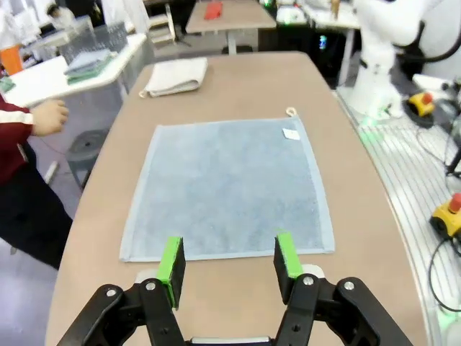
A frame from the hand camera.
Input: In the real world, how wide is the light blue towel at pixel (221,185) (cm)? Digits only.
Output: 35.0
Input: Is the light blue towel at pixel (221,185) or the dark basket the nearer one?
Output: light blue towel
Input: From the dark basket at pixel (106,37), how far is the light blue towel at pixel (221,185) (cm)? Digits only.
Output: 98.7
